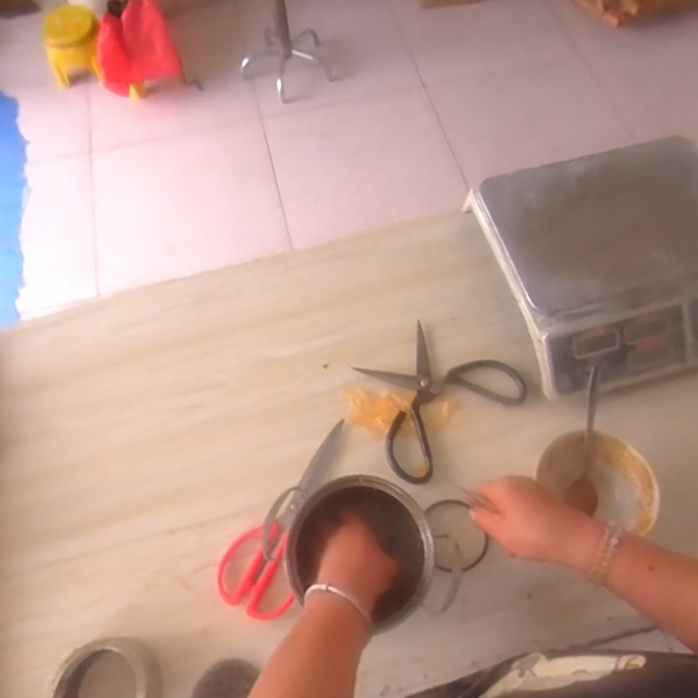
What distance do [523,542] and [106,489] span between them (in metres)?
0.515

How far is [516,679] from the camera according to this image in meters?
0.409

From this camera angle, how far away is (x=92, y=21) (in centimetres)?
223.6

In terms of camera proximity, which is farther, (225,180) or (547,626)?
(225,180)

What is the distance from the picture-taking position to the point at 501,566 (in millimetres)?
663

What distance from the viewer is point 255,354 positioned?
0.793 m

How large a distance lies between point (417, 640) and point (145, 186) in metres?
1.894

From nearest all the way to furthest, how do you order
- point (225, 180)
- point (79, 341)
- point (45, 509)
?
point (45, 509) < point (79, 341) < point (225, 180)

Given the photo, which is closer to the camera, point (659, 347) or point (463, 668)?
point (463, 668)

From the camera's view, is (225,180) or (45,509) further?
(225,180)

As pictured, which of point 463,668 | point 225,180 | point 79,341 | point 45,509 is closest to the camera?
point 463,668

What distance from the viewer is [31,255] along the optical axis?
6.365ft

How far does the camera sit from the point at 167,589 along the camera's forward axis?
0.668 metres

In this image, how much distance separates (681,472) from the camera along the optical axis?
709mm

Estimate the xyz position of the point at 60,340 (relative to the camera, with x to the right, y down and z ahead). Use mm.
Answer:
(-424, -13, 822)

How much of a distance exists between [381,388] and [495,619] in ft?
1.031

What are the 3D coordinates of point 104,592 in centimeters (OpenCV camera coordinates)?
(-29.4, 29.3, 67.1)

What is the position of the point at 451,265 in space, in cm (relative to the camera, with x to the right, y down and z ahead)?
(15.9, -13.0, 86.9)

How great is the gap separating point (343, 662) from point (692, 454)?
0.536m

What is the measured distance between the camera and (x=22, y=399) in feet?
2.536

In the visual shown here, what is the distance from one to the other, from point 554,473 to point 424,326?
27.4 centimetres

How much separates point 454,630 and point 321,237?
1357 millimetres

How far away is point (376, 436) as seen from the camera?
0.735 m
